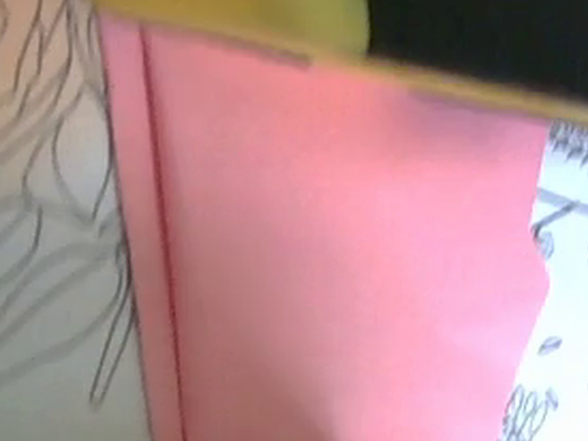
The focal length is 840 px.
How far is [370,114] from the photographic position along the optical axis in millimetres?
99

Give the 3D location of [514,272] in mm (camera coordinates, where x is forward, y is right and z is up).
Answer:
(116, 31, -7)

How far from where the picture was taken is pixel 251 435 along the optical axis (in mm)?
91

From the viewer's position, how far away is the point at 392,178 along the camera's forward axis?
0.102m

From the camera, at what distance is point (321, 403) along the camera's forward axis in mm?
97

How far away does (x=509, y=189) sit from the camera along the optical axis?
115mm

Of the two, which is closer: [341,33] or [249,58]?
[341,33]

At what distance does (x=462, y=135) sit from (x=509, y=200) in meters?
0.013

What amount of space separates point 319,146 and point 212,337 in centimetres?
2.4

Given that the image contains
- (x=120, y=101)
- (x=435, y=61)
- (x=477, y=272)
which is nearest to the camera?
(x=435, y=61)

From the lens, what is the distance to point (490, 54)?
0.045 metres

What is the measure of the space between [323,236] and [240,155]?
0.014m

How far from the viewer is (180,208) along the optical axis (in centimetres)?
8.6

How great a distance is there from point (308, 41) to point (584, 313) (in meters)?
0.092

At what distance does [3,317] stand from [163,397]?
0.060 ft

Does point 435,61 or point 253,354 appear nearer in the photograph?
point 435,61

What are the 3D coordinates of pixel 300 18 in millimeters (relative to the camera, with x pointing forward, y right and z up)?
(49, 0, 12)

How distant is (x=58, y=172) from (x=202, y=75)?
18 millimetres

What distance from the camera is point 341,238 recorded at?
9.8cm

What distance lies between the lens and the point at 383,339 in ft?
0.335

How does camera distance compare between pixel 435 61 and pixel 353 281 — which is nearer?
pixel 435 61

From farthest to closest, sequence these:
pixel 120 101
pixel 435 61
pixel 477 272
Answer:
pixel 477 272 → pixel 120 101 → pixel 435 61

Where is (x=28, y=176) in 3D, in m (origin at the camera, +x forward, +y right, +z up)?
(0.078, -0.024, 0.004)
